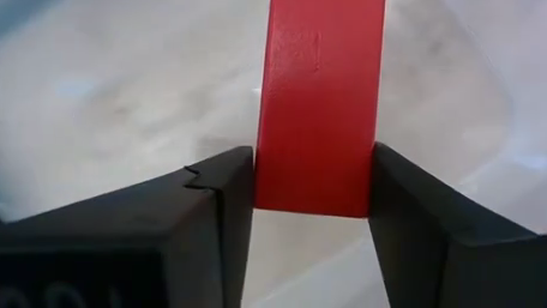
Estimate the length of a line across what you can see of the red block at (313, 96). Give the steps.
Physical size: about 3.0 cm
Endpoints: (261, 92), (376, 102)
Size in the image = sqrt((376 - 261)^2 + (102 - 92)^2) = 115 px
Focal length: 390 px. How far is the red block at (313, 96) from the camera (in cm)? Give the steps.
Distance from the camera = focal length * physical size / size in the image = 390 * 3.0 / 115 = 10.2 cm
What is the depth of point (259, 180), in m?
0.100
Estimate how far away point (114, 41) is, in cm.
19.0
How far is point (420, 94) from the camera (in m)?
0.180
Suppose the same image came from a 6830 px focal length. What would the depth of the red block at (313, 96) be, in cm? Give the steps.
Distance from the camera = focal length * physical size / size in the image = 6830 * 3.0 / 115 = 178.2 cm
